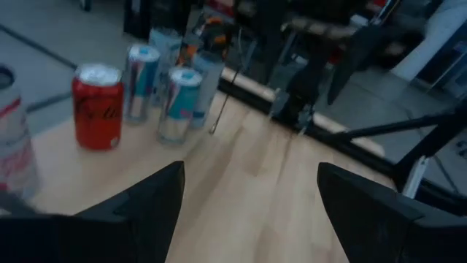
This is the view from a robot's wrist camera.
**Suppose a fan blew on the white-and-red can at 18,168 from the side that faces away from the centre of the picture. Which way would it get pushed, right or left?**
right

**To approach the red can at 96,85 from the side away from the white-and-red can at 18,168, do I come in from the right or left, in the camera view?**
right

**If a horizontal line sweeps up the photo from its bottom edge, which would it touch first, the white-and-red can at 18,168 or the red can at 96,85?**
the white-and-red can

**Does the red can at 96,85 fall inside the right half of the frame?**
no

